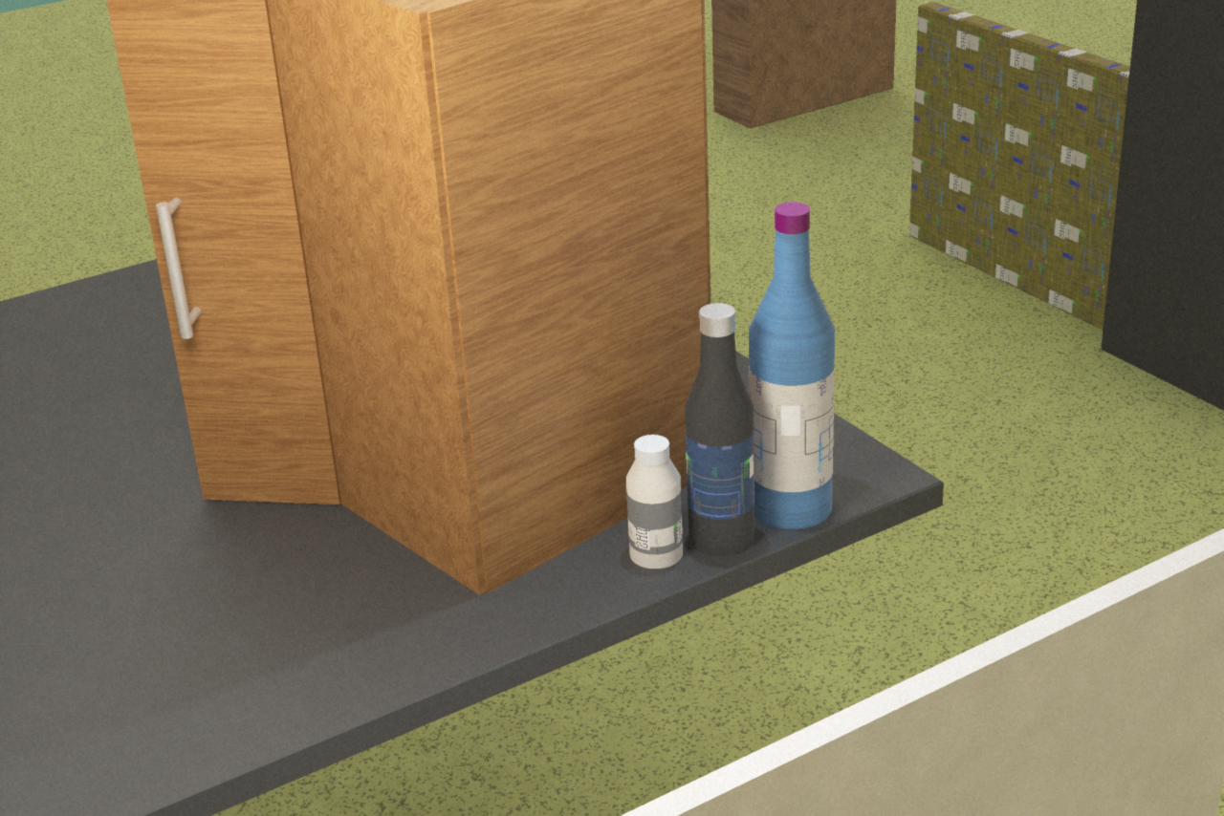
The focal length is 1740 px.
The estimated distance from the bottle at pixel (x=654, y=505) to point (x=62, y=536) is 2 ft.
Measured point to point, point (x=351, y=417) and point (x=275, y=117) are 1 ft apart.
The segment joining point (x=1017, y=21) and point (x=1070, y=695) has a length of 13 ft.
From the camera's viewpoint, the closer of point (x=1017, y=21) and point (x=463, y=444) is point (x=463, y=444).
